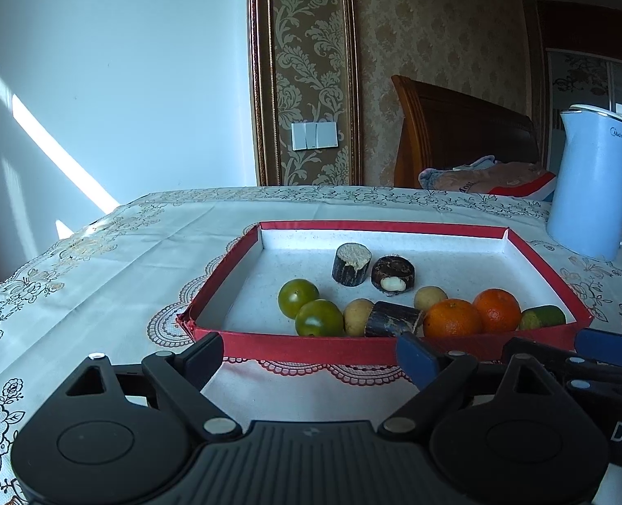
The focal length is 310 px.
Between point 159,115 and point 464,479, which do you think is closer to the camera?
point 464,479

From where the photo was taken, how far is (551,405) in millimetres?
51

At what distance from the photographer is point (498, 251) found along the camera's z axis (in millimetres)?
338

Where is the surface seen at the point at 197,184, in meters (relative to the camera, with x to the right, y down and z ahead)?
(-0.353, -0.214, 0.893)

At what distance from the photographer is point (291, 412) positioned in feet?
0.552

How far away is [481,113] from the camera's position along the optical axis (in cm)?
143.1

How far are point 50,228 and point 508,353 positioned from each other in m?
1.056

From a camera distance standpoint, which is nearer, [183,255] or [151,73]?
[183,255]

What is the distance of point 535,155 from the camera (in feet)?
6.613

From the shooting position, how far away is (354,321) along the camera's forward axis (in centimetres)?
21.4

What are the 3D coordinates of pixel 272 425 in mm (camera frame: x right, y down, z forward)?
(-8, 36, 56)

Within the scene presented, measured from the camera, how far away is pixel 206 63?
753mm

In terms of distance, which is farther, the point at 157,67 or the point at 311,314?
the point at 157,67

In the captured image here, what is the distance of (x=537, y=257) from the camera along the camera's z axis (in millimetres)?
262

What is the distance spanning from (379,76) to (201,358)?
1.285 metres

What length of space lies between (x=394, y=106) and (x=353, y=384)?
4.151ft

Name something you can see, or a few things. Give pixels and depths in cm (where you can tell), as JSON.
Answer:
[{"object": "light blue electric kettle", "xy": [592, 182]}, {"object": "red-rimmed white tray", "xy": [298, 349], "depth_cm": 19.1}, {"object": "wooden chair", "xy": [457, 138], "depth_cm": 130.1}]

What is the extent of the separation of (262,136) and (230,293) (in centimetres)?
71.7
